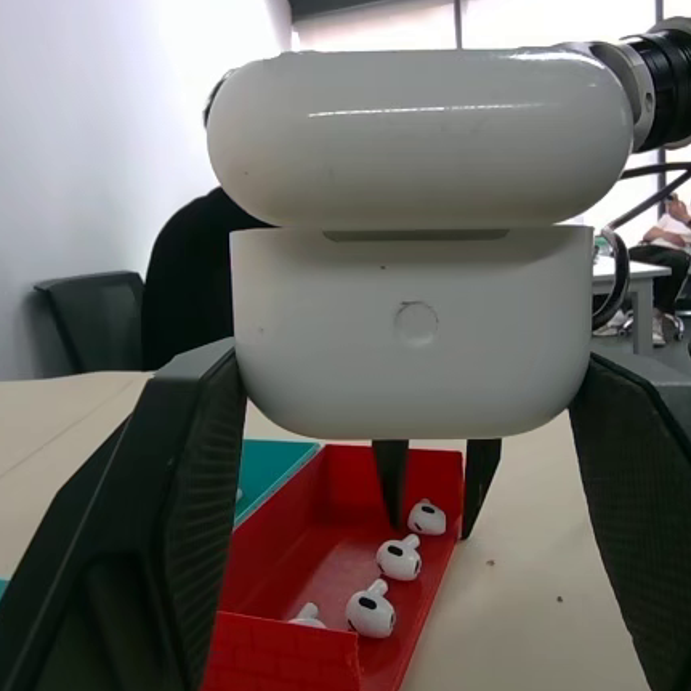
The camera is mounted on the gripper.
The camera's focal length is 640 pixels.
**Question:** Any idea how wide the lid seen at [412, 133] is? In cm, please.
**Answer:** 2.1 centimetres

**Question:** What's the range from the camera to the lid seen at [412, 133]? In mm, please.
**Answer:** 70 millimetres

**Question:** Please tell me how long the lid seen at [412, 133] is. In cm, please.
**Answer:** 5.1 centimetres

